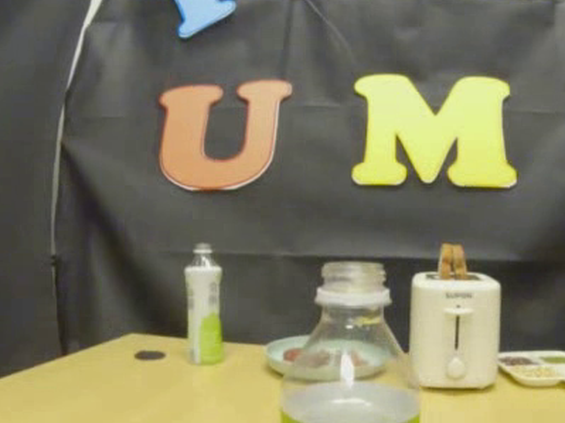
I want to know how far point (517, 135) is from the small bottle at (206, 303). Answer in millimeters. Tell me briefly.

The distance from point (517, 135) to the small bottle at (206, 303) is 712 mm.

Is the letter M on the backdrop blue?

No, it's yellow.

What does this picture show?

A light-coloured table holds two bottles, a plate, a toaster and a divided dish in front of a black backdrop with large colourful letters on it.

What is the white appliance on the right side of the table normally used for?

Toasting bread.

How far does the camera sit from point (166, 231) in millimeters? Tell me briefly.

The range from the camera to point (166, 231) is 987 mm.

